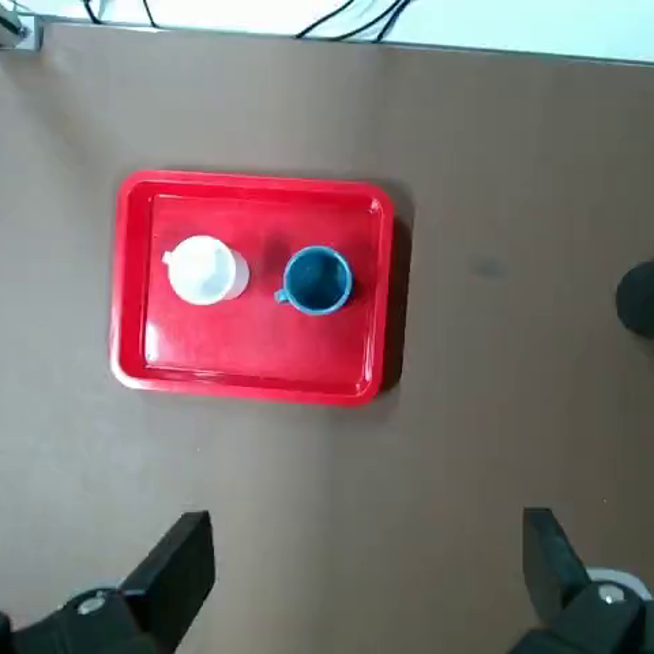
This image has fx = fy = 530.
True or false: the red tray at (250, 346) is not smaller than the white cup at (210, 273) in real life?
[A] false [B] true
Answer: [B]
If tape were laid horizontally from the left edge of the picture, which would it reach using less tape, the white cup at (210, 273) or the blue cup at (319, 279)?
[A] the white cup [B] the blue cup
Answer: [A]
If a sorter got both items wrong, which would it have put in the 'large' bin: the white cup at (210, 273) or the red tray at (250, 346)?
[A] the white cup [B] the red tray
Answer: [A]
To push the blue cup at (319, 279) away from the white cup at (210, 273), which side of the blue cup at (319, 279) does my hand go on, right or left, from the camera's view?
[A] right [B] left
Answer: [B]
